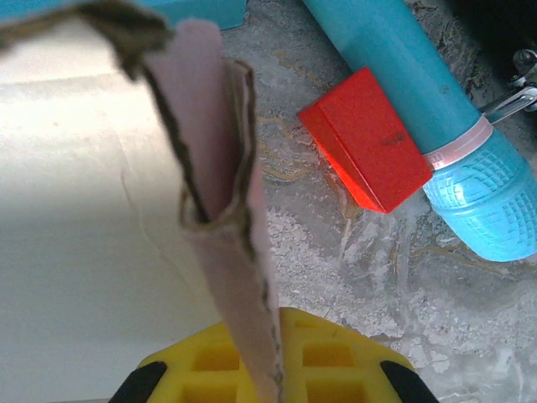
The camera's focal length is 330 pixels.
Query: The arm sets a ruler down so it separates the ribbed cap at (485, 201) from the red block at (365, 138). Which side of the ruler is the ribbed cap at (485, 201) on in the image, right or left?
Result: Right.
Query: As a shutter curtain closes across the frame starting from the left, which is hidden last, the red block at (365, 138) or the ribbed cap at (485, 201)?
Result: The ribbed cap.
